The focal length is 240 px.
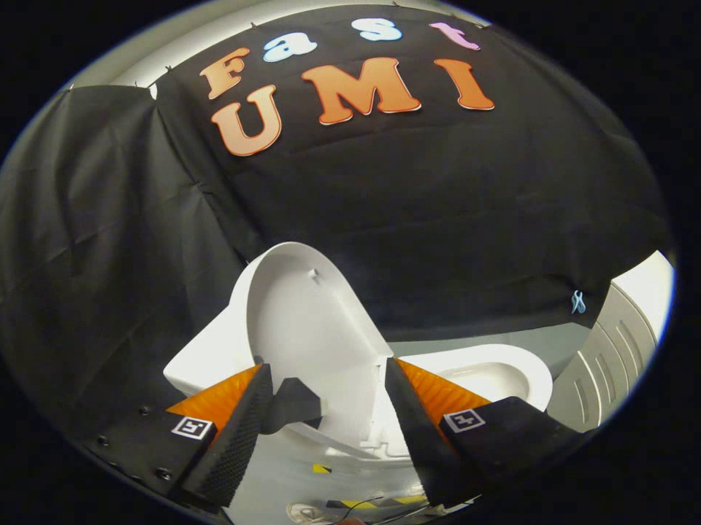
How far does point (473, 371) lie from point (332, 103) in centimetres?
111.0

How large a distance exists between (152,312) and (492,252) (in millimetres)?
1378

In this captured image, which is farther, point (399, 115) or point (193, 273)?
point (193, 273)

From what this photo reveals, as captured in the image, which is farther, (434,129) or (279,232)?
(279,232)

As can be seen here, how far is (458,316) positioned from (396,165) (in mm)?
860

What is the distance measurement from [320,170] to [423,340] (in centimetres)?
108.7

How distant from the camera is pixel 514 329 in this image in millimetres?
1038

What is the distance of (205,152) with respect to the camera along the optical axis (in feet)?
2.895

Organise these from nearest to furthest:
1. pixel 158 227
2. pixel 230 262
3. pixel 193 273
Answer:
pixel 158 227
pixel 193 273
pixel 230 262

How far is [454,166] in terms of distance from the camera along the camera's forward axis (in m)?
0.787

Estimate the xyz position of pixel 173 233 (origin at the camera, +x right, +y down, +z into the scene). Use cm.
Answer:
(-71.3, -14.6, 77.4)

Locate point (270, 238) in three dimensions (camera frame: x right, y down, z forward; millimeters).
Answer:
(-381, -138, 1100)

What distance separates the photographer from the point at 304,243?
42.33 inches

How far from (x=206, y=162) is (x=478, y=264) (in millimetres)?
1357

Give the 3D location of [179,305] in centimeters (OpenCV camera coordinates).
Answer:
(-65.6, 18.5, 74.3)

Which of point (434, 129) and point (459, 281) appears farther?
point (459, 281)

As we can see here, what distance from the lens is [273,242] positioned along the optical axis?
110.9 cm

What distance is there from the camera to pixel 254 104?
2.456ft

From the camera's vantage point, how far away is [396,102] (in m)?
0.700

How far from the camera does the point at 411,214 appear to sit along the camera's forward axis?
2.987 ft

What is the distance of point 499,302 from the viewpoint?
1.006 m

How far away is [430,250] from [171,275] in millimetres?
1056

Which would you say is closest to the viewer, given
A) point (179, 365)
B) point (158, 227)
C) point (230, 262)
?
point (179, 365)
